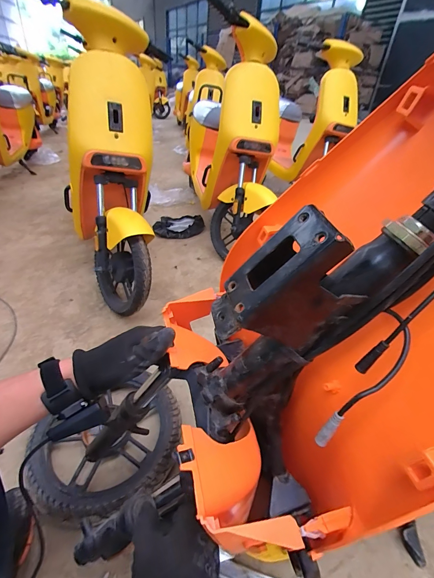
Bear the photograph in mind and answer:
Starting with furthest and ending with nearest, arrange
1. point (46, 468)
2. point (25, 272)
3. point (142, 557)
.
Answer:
point (25, 272), point (46, 468), point (142, 557)

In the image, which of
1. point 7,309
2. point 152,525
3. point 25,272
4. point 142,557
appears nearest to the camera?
point 142,557

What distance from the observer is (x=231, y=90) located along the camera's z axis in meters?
1.265

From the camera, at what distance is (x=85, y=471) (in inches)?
29.25

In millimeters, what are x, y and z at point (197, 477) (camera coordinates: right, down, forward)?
(-19, 170, 275)

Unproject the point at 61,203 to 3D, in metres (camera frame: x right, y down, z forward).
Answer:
(-1.196, -0.667, 2.149)

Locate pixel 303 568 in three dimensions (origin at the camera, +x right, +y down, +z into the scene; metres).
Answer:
(0.092, 0.300, 0.336)

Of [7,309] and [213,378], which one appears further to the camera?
[7,309]

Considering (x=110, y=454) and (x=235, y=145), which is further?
(x=235, y=145)

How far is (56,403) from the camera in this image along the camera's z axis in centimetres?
33.5

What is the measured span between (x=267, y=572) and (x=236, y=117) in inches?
59.33

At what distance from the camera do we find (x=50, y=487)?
66.1cm

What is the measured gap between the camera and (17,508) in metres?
0.631

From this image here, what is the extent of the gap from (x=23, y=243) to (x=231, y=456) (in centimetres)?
180.6

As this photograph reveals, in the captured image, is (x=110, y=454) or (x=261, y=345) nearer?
(x=261, y=345)

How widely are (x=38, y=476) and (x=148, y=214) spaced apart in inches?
65.29

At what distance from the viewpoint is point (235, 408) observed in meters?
0.331

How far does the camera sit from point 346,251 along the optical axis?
0.640 feet

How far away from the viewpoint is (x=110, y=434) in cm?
50.4

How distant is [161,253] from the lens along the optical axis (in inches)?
63.71

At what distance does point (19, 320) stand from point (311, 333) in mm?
1258

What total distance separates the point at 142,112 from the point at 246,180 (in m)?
0.666

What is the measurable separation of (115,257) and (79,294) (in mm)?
323
